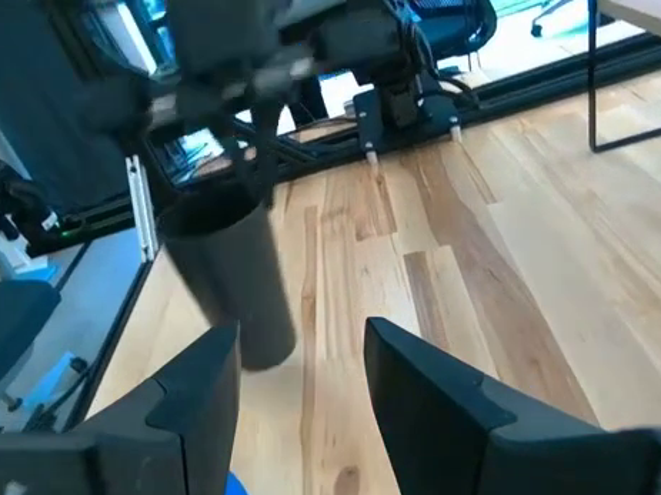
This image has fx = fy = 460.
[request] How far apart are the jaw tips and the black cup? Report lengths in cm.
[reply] Approx. 18.1 cm.
